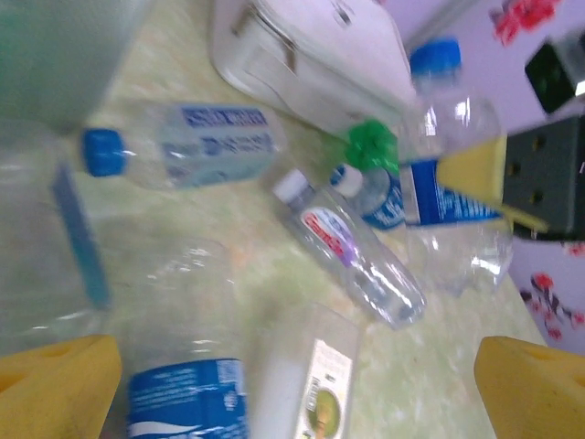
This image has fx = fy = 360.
Q1. Along the optical axis, what's the offset from the point at (46, 322) to the point at (457, 419) in centimetres? Answer in a sentence.
A1. Subtracting the depth of the point at (46, 322) from that of the point at (457, 419) gives 21.0 centimeters.

Q2. Along the optical axis, what's the offset from the point at (25, 151) to the point at (393, 288) in centimetres? Answer in a sentence.
A2. Subtracting the depth of the point at (25, 151) from that of the point at (393, 288) gives 14.9 centimeters.

Q3. Along the optical axis, what's the offset from the point at (454, 212) to the point at (131, 179) in centimetres? Answer in a sentence.
A3. Subtracting the depth of the point at (454, 212) from that of the point at (131, 179) gives 6.3 centimeters.

Q4. depth from camera for the point at (32, 291)
[centimetres] Answer in a sentence.
A4. The point at (32, 291) is at a depth of 16.9 centimeters.

Q5. Measure how far the point at (131, 179) and the point at (46, 322) are from each other. [centimetres] Answer in a sentence.
A5. The direct distance between the point at (131, 179) and the point at (46, 322) works out to 13.1 centimeters.

